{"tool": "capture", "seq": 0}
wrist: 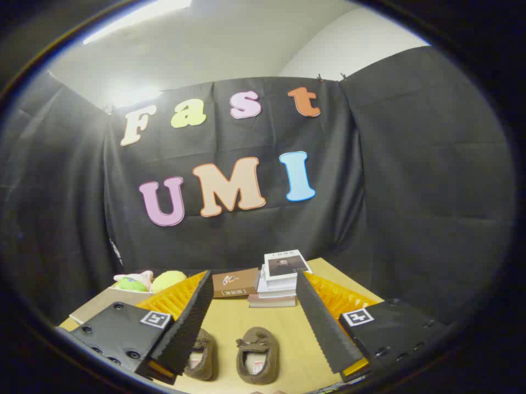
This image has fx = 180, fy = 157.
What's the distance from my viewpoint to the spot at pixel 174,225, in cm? 102.1
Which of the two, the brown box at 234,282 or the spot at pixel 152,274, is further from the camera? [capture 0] spot at pixel 152,274
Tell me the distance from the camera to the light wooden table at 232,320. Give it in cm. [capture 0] 45.4
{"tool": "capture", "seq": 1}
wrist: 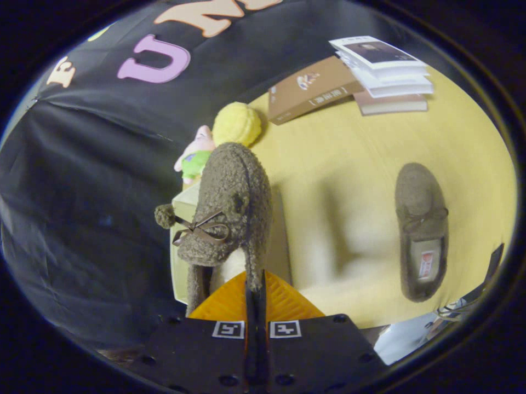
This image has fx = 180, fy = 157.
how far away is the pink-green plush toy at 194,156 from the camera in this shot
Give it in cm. 58.4
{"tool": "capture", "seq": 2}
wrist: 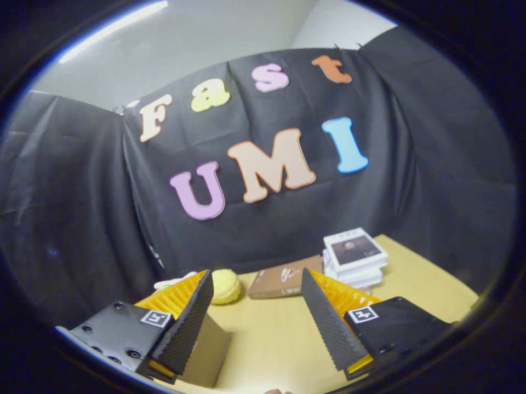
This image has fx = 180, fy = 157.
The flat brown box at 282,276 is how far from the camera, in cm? 58.8
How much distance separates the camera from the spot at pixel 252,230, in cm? 95.9
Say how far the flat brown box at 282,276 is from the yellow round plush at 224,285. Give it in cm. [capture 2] 21.0
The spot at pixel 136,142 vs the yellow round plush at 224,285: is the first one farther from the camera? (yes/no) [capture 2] yes
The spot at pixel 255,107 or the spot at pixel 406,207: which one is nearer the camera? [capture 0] spot at pixel 406,207
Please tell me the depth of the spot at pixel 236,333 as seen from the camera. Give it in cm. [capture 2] 37.6
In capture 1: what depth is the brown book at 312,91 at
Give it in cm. 35.9
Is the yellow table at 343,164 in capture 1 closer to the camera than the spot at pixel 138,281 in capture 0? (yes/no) yes
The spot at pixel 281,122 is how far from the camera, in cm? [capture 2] 89.4
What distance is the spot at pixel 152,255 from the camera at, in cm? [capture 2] 100.9
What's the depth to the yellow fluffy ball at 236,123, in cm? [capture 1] 46.2
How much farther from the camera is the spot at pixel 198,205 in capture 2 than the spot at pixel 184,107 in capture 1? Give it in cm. 21.7
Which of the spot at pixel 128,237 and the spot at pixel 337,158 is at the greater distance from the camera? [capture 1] spot at pixel 128,237
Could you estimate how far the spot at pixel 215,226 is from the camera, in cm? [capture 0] 103.1
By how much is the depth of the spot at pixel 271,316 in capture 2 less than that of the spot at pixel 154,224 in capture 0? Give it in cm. 57.5
